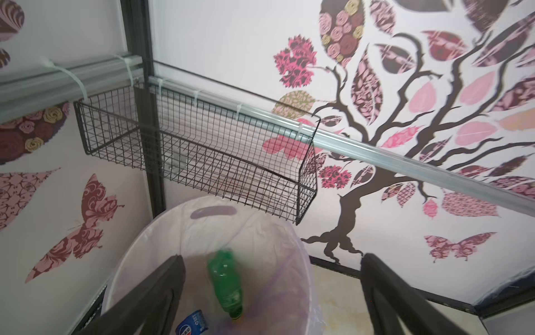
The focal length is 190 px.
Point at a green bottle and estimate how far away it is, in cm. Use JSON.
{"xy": [223, 274], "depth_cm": 41.7}
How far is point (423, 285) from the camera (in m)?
0.68
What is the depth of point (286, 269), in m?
0.34
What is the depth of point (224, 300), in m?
0.40
